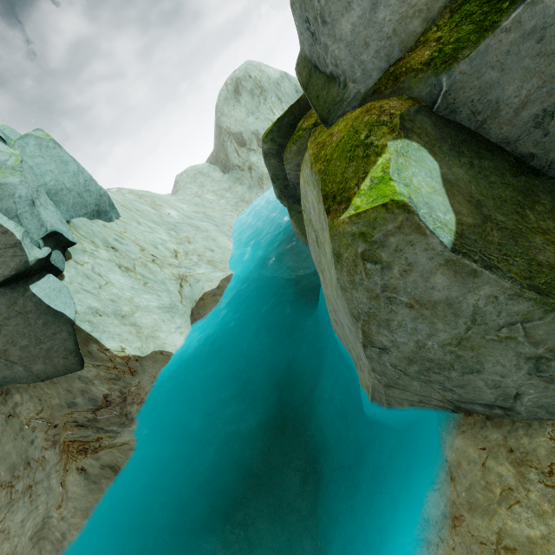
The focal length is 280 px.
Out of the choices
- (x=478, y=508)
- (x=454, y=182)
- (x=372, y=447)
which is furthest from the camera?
(x=372, y=447)

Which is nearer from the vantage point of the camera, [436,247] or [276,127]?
[436,247]

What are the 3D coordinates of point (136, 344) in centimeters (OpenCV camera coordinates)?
(-812, 388, 1600)

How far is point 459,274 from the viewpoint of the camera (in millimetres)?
4043

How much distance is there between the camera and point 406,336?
194 inches

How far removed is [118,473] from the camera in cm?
1112

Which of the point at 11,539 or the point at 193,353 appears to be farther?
the point at 193,353

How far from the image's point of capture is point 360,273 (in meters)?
4.55

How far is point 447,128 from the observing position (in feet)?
14.9

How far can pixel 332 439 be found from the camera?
1045cm

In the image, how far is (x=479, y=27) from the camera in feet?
13.0

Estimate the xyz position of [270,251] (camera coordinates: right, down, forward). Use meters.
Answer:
(-0.64, -2.53, 27.45)

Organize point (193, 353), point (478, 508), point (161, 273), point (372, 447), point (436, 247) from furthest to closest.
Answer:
point (161, 273)
point (193, 353)
point (372, 447)
point (478, 508)
point (436, 247)

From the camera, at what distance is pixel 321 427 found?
1148cm

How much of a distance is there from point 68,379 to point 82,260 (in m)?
6.97

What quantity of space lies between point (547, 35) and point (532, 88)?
612mm

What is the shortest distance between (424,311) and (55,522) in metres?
14.4

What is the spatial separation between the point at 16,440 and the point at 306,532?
12.5 m

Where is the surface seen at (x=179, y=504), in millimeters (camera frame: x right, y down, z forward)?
(-4112, 9474, 11594)

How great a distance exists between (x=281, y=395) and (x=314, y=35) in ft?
46.8

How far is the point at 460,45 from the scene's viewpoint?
4.10m

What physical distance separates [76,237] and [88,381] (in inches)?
341

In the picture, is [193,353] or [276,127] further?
[193,353]
